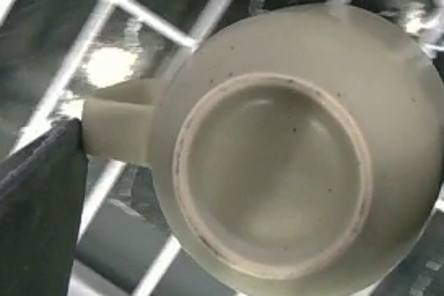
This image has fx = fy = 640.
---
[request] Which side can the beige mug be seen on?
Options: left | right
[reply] right
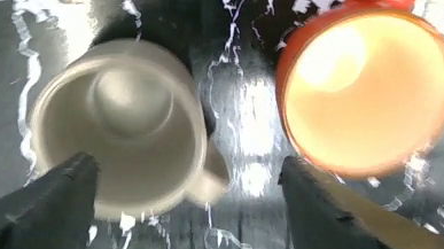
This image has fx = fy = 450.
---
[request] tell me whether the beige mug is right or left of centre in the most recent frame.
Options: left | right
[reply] left
